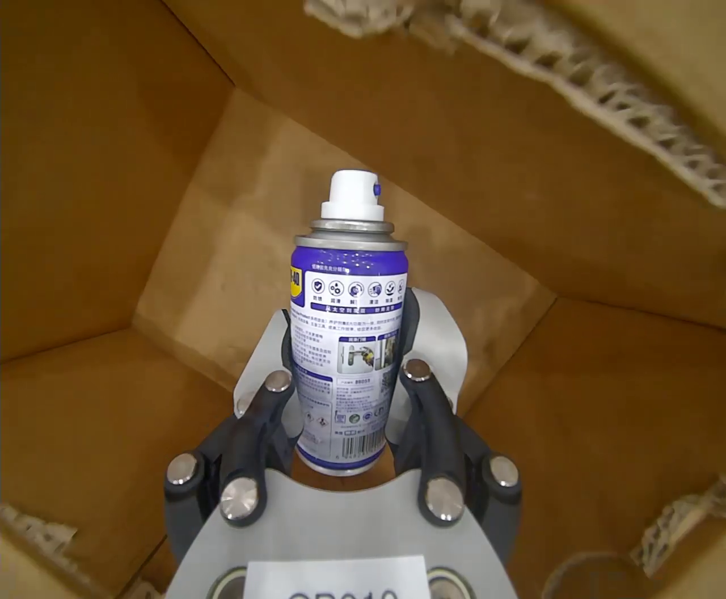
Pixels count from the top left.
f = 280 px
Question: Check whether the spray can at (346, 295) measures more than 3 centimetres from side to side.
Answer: yes

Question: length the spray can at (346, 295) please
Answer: about 12.0 centimetres

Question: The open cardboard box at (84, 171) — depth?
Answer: about 14.1 centimetres

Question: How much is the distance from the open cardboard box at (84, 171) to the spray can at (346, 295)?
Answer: about 16.8 centimetres

